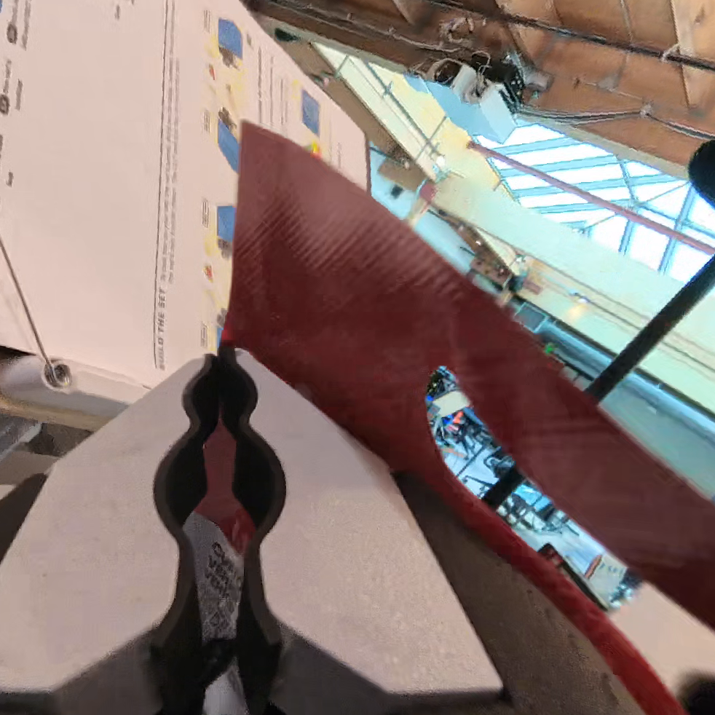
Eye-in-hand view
Looking at this photo, what's the depth of the dark red plastic bag at (395, 298)?
Approximately 10.6 centimetres.
Looking at this photo, what's the depth of the spot at pixel (139, 303)?
Approximately 27.5 centimetres.
Looking at this photo, what's the depth of the spot at pixel (665, 580)?
Approximately 9.3 centimetres.
Looking at this photo, what's the depth of the spot at pixel (650, 631)?
Approximately 11.9 centimetres.
Looking at this photo, what's the depth of the spot at pixel (696, 70)?
Approximately 414.4 centimetres.
Looking at this photo, what's the depth of the spot at pixel (421, 468)?
Approximately 10.4 centimetres.
